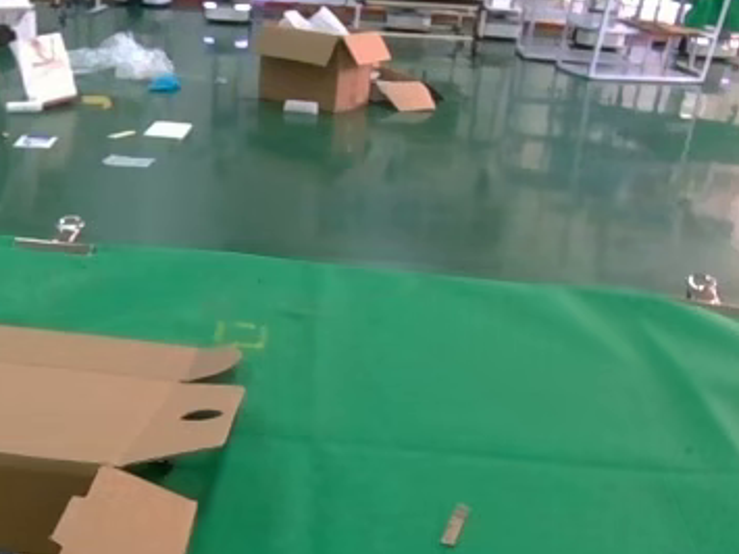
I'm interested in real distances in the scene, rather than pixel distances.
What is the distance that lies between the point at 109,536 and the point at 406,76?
4.381 metres

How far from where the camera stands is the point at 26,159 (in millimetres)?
2969

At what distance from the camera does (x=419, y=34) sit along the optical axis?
5843 millimetres

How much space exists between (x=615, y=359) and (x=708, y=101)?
4.815m

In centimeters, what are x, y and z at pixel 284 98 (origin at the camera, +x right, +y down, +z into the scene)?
(-43.2, -89.3, 407.3)

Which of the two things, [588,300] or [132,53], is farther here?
[132,53]

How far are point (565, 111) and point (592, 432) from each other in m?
4.120

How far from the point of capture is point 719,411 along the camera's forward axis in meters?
0.600

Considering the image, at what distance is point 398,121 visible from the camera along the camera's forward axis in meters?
4.007

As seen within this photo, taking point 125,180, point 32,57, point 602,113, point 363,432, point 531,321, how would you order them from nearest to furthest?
1. point 363,432
2. point 531,321
3. point 125,180
4. point 32,57
5. point 602,113

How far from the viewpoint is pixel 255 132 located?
11.880 ft

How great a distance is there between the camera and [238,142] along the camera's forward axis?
3.469m

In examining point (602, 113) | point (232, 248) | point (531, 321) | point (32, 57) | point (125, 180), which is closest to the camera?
point (531, 321)

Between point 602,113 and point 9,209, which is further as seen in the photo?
point 602,113

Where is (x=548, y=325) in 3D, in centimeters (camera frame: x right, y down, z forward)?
(14.4, 4.0, 68.8)

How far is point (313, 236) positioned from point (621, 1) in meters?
3.689

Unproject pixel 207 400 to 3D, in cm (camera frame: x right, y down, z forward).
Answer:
(-9.9, 7.6, 49.2)

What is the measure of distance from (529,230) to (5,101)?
243.2 centimetres

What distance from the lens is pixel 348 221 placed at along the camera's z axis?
282.0 cm

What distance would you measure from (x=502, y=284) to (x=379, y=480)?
1.019 feet

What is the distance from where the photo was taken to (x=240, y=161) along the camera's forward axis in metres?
3.246

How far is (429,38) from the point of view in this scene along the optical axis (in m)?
5.866

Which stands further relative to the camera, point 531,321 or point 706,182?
point 706,182
